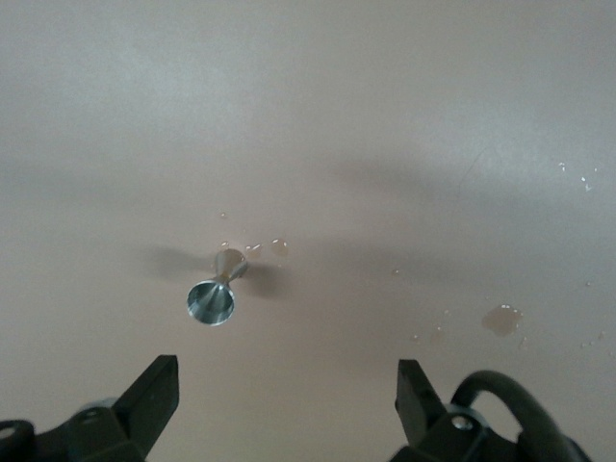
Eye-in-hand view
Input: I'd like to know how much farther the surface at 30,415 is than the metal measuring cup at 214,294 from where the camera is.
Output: The distance from the camera to the surface at 30,415 minus the distance to the metal measuring cup at 214,294 comes out to 14.9 centimetres.
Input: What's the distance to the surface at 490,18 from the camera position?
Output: Along the camera's viewing axis, the surface at 490,18 is 41.2 centimetres out.
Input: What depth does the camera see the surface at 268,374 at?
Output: Seen from the camera, the surface at 268,374 lies at a depth of 52.9 centimetres.
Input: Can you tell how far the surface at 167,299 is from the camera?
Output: The range from the camera to the surface at 167,299 is 49.3 centimetres.
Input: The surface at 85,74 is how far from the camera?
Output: The z-distance from the camera to the surface at 85,74 is 41.6 centimetres.
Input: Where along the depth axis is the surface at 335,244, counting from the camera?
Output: The distance from the camera to the surface at 335,244 comes out to 47.9 centimetres.
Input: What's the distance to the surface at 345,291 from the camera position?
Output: The camera is separated from the surface at 345,291 by 49.7 centimetres.
